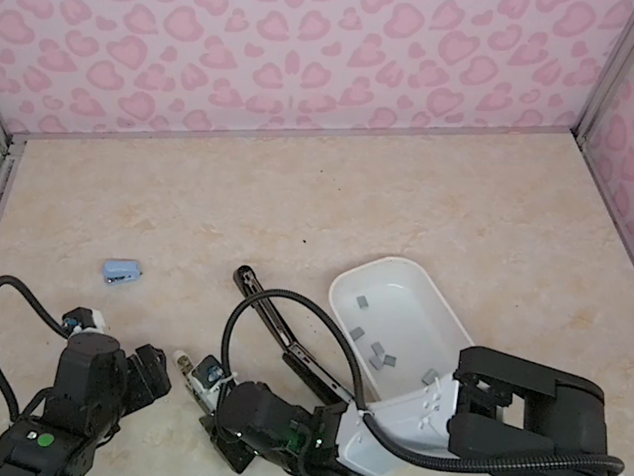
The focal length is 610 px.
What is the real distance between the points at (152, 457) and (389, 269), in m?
0.444
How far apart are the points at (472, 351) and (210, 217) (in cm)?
64.7
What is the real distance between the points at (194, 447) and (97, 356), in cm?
28.4
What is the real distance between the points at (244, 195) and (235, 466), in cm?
49.9
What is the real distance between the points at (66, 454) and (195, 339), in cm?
38.8
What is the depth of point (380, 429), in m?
0.576
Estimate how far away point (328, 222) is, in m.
1.096
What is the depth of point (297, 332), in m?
0.942
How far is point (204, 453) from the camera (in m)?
0.843
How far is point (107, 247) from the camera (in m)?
1.074
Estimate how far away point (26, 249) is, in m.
1.068
